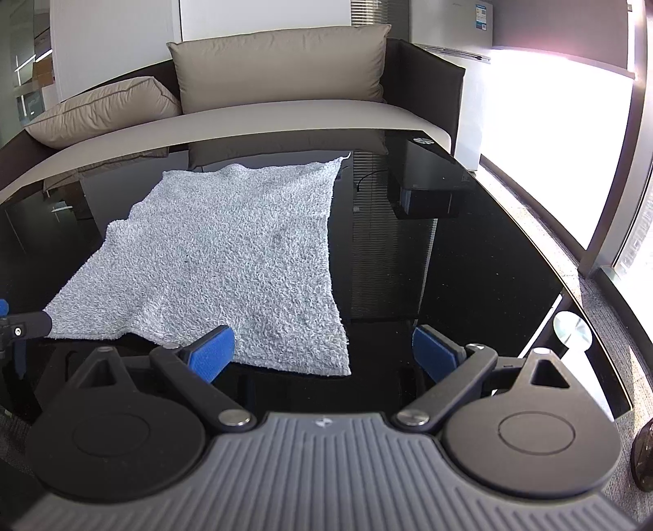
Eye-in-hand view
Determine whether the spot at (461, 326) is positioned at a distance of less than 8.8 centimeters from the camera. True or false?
false
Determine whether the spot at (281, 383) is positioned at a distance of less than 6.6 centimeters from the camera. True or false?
false
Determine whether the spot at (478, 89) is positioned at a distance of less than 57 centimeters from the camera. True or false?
false
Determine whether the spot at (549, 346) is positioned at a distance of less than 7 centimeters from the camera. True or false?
false
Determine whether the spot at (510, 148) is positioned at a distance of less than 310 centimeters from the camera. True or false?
true
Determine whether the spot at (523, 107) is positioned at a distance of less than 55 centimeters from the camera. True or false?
false
